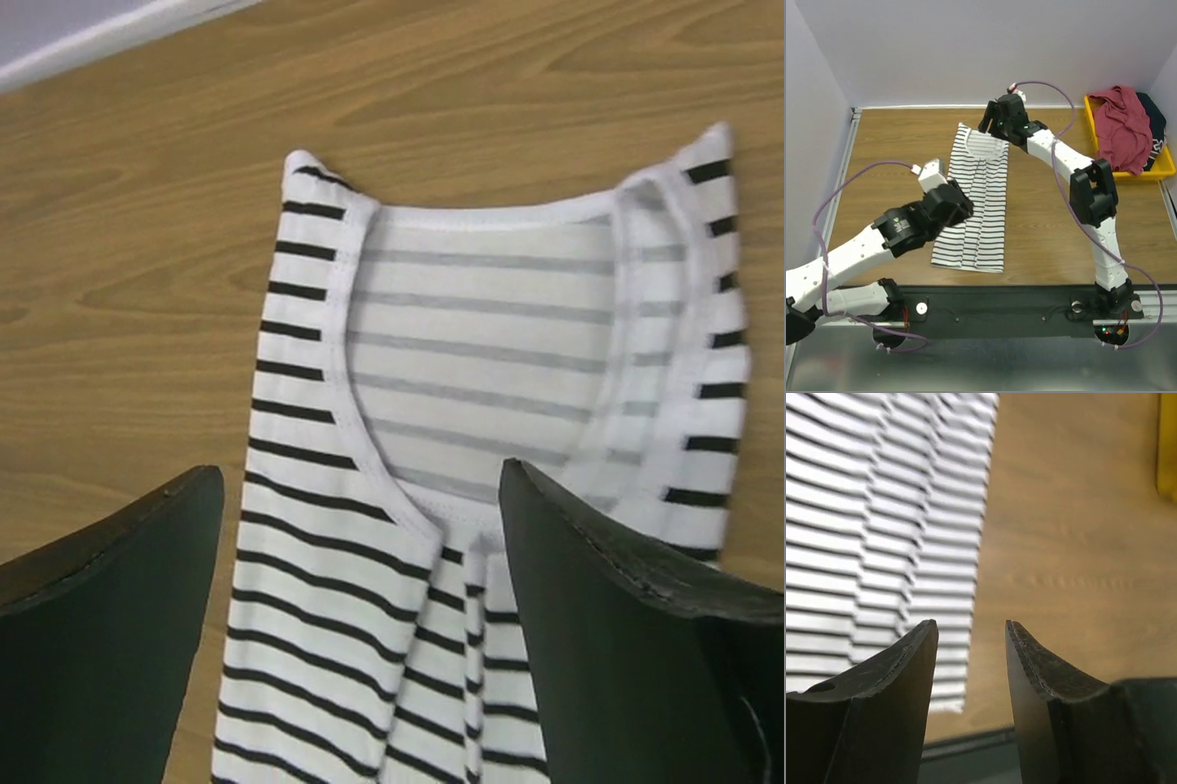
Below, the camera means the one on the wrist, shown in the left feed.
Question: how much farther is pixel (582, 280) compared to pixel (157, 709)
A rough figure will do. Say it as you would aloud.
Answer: thirteen centimetres

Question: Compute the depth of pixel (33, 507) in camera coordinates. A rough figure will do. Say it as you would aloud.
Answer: thirty-nine centimetres

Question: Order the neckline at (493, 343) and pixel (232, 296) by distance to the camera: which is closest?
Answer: the neckline at (493, 343)

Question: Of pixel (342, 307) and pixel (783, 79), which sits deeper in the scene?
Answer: pixel (342, 307)

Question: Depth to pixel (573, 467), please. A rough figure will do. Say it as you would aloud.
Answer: twenty-three centimetres

